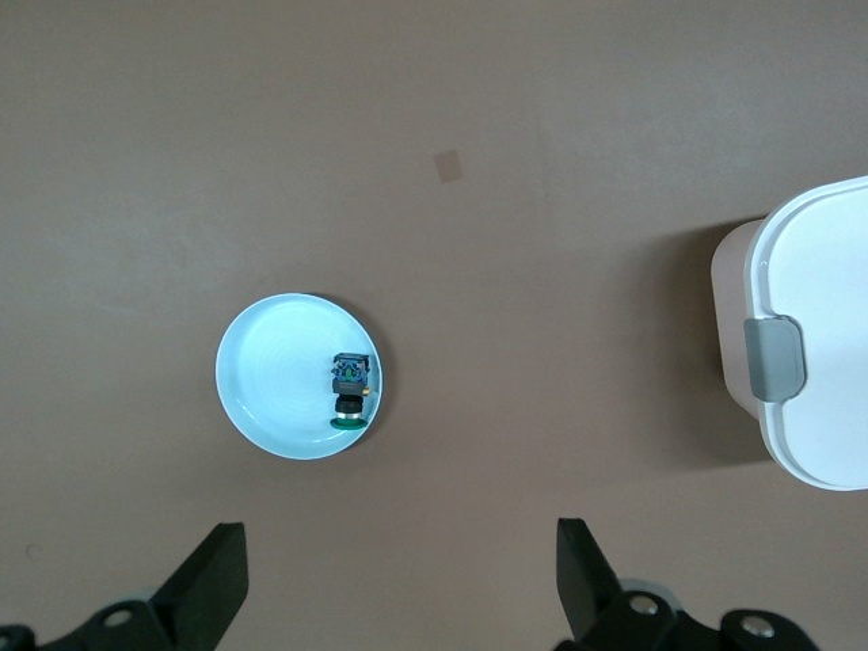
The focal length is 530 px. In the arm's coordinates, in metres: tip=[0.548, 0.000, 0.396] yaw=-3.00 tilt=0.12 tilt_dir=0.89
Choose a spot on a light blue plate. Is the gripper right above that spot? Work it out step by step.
Light blue plate: pixel (278, 346)
Going straight down, the gripper lands at: (462, 324)
Gap right in the image ≈ -0.203 m
Gap up in the image ≈ -0.024 m
Image right, in the arm's axes = (cos(yaw), sin(yaw)) = (cos(-3.00), sin(-3.00)) = (-0.990, -0.141)
Image up, in the arm's axes = (-sin(yaw), cos(yaw)) = (0.141, -0.990)
Move = gap right * image right + gap up * image up = -0.203 * (-0.990, -0.141) + (-0.024) * (0.141, -0.990) = (0.198, 0.052) m
Target = tip + move = (0.548, 0.000) + (0.198, 0.052) = (0.746, 0.052) m
Distance to move = sqrt(0.198^2 + 0.052^2) = 0.205 m
Lined up (within 0.02 m)? 0.205 >= 0.02, so no
